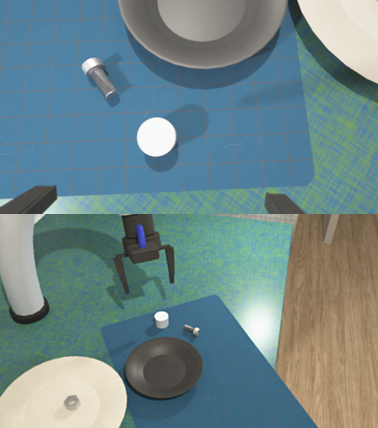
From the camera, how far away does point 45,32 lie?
0.659ft

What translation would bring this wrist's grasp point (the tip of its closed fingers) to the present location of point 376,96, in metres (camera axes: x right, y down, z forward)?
(0.195, -0.050, 0.103)

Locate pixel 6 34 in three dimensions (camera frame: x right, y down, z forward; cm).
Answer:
(-18.4, -7.3, 20.0)

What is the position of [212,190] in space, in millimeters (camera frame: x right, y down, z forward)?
(20, 75, 178)

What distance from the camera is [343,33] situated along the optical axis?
7.54 inches

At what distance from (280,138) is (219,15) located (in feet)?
0.44

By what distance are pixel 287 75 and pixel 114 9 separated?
188mm

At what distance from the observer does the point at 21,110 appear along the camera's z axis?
188 millimetres

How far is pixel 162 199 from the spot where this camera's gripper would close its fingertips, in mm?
96

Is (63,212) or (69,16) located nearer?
(63,212)

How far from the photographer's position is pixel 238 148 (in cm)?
18.4

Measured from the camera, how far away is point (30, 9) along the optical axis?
0.20 meters

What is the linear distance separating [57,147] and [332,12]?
294mm

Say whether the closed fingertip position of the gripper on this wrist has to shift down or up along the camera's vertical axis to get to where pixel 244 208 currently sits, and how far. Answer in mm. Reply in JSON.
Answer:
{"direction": "down", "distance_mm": 49}

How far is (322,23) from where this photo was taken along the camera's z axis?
19.0 centimetres

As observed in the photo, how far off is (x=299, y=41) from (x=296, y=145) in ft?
0.34

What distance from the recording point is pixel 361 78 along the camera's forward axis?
0.20m

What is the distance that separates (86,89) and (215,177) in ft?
0.48

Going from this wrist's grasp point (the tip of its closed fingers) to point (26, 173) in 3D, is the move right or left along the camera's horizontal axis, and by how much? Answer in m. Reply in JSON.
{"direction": "left", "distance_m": 0.133}

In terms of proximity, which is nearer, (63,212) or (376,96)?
(63,212)

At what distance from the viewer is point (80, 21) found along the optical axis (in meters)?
0.20

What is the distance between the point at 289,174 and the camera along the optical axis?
0.18 meters

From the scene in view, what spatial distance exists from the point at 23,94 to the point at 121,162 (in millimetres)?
116

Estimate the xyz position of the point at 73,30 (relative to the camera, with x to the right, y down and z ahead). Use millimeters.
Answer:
(-117, -77, 202)
